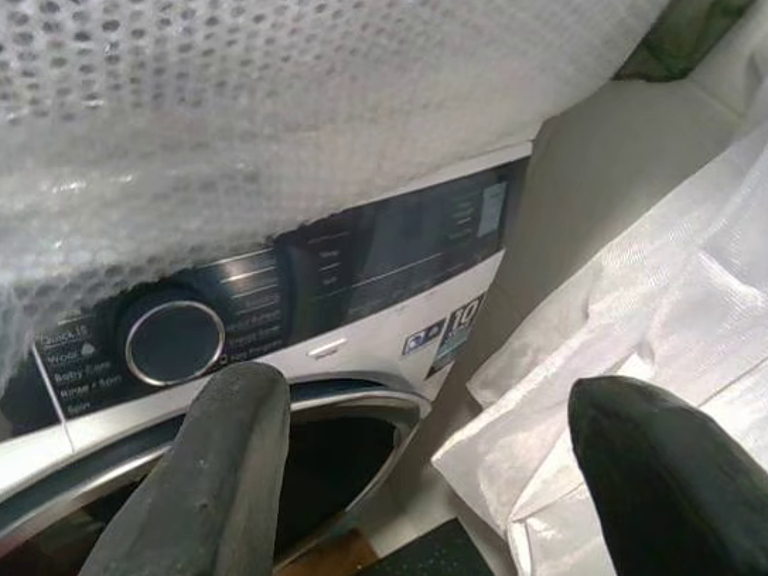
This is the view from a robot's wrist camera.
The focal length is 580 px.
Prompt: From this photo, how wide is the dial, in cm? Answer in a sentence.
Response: The span of the dial from edge to edge is 4.9 cm.

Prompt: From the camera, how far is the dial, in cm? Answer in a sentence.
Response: Judging by eye, the dial is 28.1 cm from the camera.

